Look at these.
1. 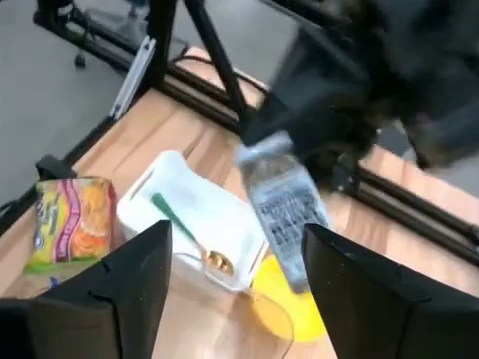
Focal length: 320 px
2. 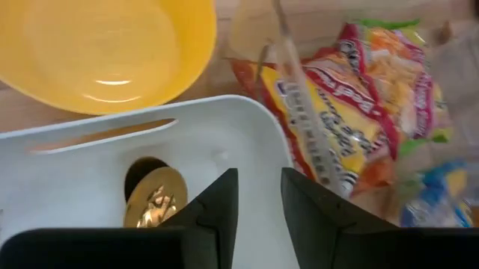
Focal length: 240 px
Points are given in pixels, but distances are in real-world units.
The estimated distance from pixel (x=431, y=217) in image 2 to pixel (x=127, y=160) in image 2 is 9in.
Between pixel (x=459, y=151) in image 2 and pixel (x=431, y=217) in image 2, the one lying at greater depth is pixel (x=459, y=151) in image 2.
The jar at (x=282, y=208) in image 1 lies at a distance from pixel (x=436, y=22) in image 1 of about 6in.
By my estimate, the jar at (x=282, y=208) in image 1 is 8in from the camera.
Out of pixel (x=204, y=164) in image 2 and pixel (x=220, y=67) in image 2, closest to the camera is pixel (x=204, y=164) in image 2.
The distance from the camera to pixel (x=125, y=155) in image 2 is 6in.
